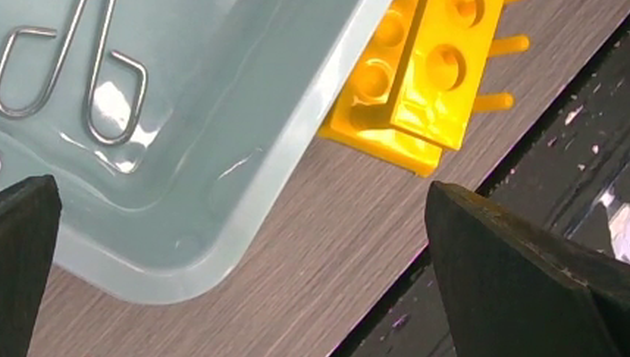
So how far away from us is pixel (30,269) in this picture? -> 12.7 centimeters
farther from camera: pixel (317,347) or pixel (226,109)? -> pixel (317,347)
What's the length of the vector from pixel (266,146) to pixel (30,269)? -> 10.6 centimeters
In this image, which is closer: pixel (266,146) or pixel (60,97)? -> pixel (266,146)
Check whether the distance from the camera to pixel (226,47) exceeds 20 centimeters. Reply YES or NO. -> YES
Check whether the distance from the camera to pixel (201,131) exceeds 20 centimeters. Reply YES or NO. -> YES
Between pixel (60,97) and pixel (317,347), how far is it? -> 20.4 centimeters
